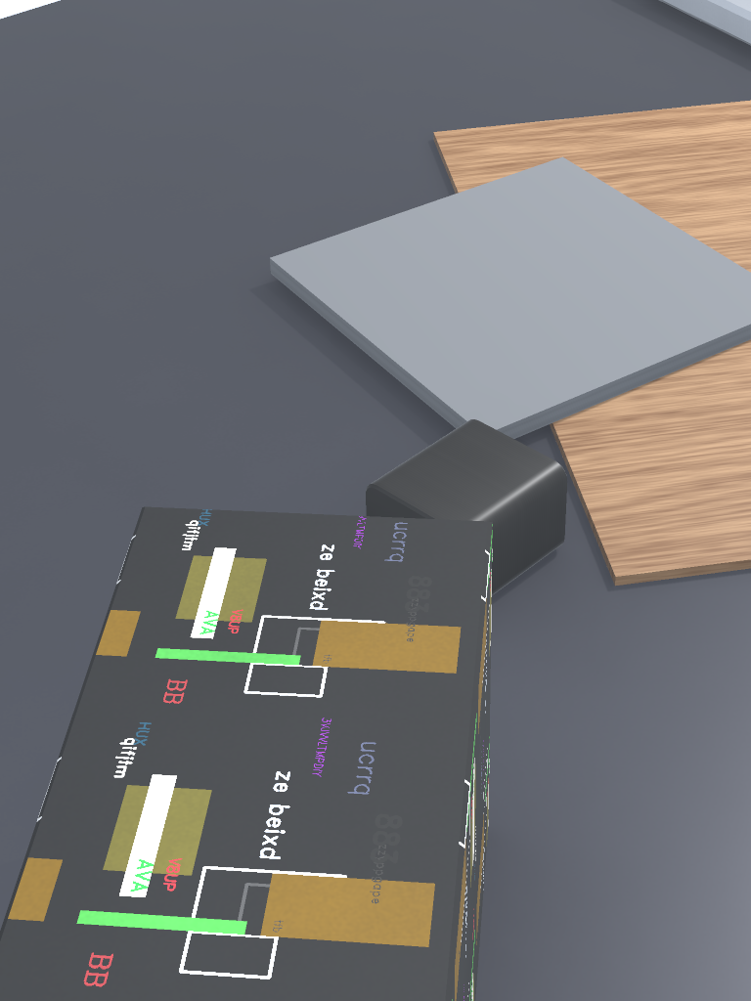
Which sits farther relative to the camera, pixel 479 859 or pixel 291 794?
pixel 479 859

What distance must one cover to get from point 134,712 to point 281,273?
0.856 feet

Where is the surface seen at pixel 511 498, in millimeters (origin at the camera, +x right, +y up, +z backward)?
(31, 1, -396)

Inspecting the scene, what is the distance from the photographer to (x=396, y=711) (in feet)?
0.881

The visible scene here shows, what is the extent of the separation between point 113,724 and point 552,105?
39.1cm

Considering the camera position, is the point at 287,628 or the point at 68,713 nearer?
the point at 287,628

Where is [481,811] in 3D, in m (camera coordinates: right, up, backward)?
(0.019, -0.055, -0.310)

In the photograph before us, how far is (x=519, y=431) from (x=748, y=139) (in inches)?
7.15

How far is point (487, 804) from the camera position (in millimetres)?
341

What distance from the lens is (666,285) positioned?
49.6cm

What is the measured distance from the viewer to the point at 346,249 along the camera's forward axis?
517 mm

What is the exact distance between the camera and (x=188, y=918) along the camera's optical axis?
0.784ft

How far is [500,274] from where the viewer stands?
504 mm

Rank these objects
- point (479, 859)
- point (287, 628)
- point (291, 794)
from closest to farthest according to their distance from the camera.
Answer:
point (291, 794)
point (287, 628)
point (479, 859)

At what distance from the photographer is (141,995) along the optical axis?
0.229 metres

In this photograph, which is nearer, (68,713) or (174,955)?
(174,955)

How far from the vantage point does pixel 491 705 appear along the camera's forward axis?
1.244 feet

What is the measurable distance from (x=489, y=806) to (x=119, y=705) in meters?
0.110

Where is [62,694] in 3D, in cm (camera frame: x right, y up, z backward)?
(-6.8, -4.2, -38.6)

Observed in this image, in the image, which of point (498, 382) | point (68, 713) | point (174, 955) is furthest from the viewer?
point (498, 382)

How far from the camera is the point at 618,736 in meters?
0.371

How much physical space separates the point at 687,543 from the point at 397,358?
100 mm
